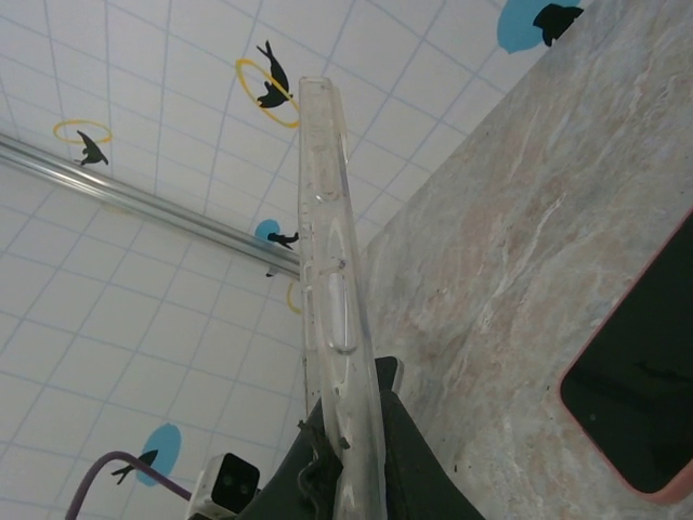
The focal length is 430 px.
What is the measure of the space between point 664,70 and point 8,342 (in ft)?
2.611

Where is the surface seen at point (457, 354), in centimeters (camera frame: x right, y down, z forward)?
(8.9, 7.8, 35.3)

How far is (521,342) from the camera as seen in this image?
11.31 inches

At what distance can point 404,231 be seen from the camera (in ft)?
1.936

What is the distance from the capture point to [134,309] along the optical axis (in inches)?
27.03

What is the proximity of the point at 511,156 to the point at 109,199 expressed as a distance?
0.663m

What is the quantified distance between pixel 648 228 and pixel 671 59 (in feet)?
0.386

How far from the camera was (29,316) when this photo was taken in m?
0.620

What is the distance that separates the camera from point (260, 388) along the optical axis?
0.713m

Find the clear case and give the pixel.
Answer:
[325,237]

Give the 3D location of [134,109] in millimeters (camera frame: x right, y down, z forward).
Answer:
(-309, -216, 602)

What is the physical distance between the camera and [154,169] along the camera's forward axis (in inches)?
27.57

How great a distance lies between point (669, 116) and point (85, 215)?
0.798 meters

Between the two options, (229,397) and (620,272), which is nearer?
(620,272)

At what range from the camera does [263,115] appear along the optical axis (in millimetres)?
569

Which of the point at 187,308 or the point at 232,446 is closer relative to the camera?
the point at 232,446

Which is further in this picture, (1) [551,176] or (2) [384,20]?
(2) [384,20]

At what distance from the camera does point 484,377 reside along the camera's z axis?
0.309 m
